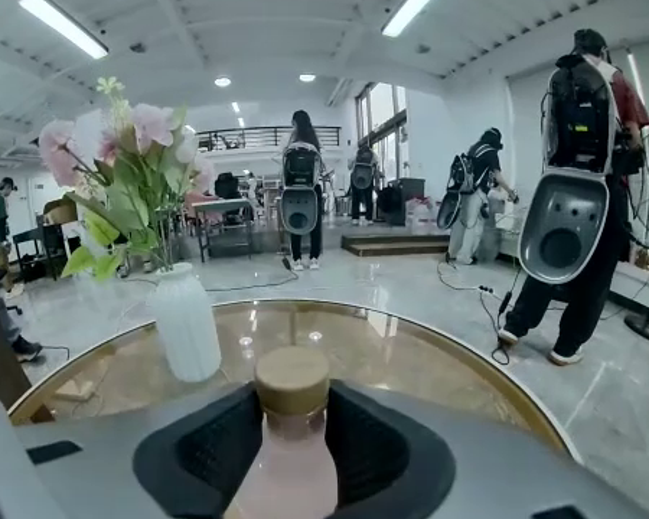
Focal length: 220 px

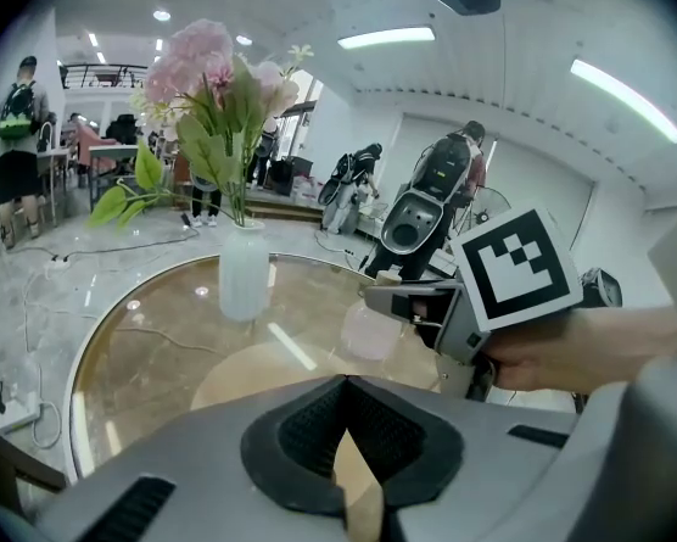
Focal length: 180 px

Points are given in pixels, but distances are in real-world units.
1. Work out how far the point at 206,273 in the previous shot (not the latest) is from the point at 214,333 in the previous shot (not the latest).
The actual distance between the point at 206,273 in the previous shot (not the latest) and the point at 214,333 in the previous shot (not the latest) is close to 7 ft.
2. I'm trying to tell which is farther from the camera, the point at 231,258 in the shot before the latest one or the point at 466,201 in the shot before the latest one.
For the point at 231,258 in the shot before the latest one versus the point at 466,201 in the shot before the latest one, the deeper object is the point at 231,258 in the shot before the latest one.
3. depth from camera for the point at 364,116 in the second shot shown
Relative to the camera, the point at 364,116 in the second shot shown sits at a depth of 10 ft.
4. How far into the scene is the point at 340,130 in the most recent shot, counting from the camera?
The point at 340,130 in the most recent shot appears at a camera distance of 11 ft.
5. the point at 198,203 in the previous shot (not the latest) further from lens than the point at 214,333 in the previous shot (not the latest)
Yes.
